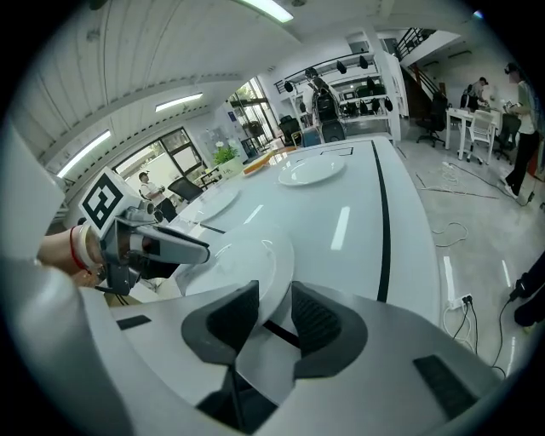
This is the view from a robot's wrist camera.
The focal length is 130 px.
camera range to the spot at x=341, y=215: 15.0 centimeters
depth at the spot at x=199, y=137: 336.3 centimeters
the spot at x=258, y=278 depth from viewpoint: 12.7 centimeters
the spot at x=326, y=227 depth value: 14.7 centimeters
